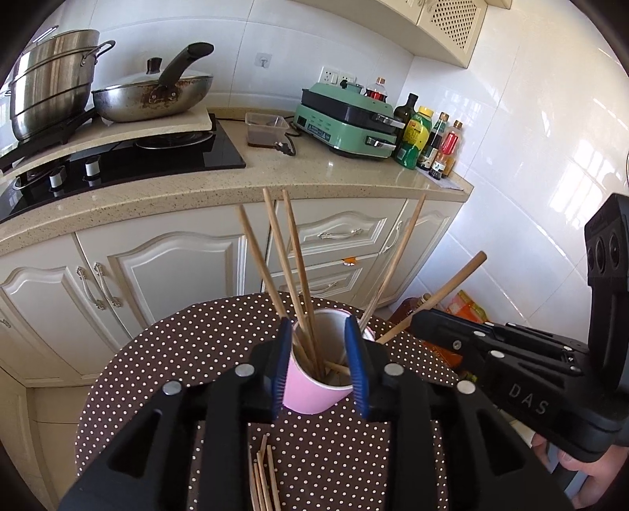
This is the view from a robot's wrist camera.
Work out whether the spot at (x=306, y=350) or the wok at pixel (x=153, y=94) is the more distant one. The wok at pixel (x=153, y=94) lies farther out.
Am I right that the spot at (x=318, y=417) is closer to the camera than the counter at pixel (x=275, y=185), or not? yes
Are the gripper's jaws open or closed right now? The gripper is open, with a gap between its jaws.
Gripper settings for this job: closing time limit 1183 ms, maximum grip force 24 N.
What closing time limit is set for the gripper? The closing time limit is set to 1183 ms.
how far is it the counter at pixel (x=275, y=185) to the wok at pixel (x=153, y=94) Estimated: 31.5 cm.
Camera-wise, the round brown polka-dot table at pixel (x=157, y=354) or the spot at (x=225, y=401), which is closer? Closer: the spot at (x=225, y=401)
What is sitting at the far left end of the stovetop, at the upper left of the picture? A stacked metal pot
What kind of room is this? A kitchen
